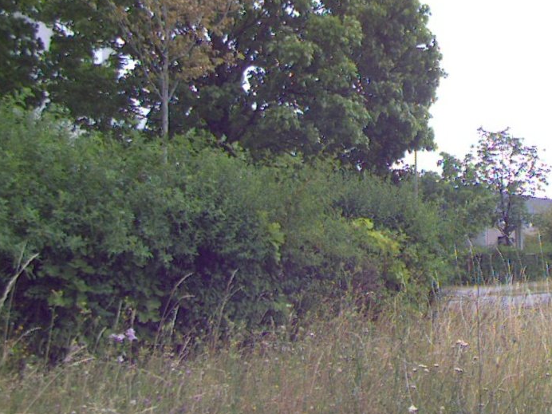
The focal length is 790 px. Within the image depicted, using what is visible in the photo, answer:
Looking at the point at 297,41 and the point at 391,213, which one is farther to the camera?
the point at 297,41

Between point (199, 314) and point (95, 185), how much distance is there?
1366mm

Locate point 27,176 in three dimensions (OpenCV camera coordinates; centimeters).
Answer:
(-198, -23, 660)

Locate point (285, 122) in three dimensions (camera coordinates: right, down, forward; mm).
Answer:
(170, -1292, 12636)

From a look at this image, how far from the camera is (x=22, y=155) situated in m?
6.90

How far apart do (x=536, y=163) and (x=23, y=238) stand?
4617 cm

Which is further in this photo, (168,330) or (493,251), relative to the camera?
(493,251)

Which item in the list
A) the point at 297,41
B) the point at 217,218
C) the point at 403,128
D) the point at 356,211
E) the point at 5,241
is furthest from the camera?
the point at 403,128

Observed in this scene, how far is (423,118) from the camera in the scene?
16.4 m

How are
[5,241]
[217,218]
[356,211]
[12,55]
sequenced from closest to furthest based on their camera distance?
[5,241] < [217,218] < [356,211] < [12,55]

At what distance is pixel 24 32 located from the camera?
53.6 feet

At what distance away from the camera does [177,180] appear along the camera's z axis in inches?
273

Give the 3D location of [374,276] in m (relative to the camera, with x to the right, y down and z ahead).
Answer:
(1.08, 0.72, 8.40)

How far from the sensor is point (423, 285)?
30.0 ft

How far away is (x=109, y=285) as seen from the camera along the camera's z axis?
6.60m

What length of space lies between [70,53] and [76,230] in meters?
11.8

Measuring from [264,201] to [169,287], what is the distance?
1.32m

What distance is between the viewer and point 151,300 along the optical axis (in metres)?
6.65

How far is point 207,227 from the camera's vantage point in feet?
22.1

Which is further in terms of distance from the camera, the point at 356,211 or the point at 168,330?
the point at 356,211

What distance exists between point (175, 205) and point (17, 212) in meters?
1.18

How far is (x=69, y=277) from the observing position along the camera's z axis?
20.5 feet

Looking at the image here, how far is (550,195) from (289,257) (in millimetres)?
50229
